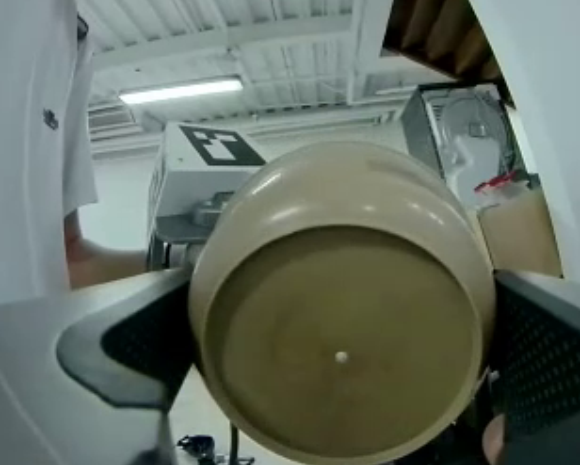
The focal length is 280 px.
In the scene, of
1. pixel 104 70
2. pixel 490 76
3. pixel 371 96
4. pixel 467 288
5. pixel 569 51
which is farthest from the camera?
pixel 371 96

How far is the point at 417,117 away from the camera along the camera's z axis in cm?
155.7

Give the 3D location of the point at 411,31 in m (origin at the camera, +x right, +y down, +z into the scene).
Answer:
(0.932, -1.554, 1.711)

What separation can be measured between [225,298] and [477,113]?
181.4 centimetres

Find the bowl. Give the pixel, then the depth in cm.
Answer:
[339,304], 7.7 cm

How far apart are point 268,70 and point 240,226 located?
2978 millimetres

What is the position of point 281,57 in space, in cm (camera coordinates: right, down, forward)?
(-13.8, -162.2, 236.3)

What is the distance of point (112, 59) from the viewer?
218.7 cm

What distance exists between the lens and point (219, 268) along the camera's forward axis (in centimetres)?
7.9

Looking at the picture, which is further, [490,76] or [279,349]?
[490,76]

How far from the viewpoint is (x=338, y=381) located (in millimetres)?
86

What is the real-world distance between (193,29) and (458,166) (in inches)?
92.49

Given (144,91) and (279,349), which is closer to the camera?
(279,349)

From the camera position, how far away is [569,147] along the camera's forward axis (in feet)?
1.685

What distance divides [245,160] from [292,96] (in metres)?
3.306

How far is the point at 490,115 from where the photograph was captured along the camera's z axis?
4.342 ft

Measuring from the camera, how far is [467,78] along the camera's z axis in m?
1.905

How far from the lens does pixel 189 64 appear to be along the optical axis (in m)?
2.433
